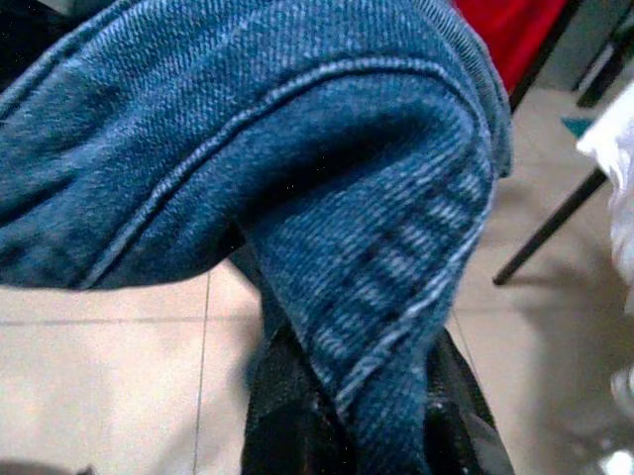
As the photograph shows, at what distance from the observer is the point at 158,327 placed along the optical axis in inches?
31.75

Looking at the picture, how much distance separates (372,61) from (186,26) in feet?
0.104

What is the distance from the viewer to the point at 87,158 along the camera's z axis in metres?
0.073

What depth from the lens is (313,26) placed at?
0.062 meters

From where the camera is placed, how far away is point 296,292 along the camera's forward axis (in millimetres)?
62

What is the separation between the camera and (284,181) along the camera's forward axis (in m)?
0.064

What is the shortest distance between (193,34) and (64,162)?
34 millimetres

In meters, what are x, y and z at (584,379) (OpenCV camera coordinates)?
(0.569, 0.300, 0.821)

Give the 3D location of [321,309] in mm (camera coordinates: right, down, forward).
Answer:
(1, 11, 60)

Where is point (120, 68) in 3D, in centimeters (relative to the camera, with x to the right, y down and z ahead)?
(-3.3, -2.9, 6.9)

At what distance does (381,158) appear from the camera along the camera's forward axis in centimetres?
6.1

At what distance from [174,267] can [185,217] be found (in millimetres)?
13

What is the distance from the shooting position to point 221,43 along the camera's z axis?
0.064 metres

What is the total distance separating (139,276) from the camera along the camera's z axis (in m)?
0.078

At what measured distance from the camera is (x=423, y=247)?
0.059m

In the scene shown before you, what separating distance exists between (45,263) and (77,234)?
0.039 feet

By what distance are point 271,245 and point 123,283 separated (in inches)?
1.38

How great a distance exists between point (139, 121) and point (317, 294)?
0.139 ft
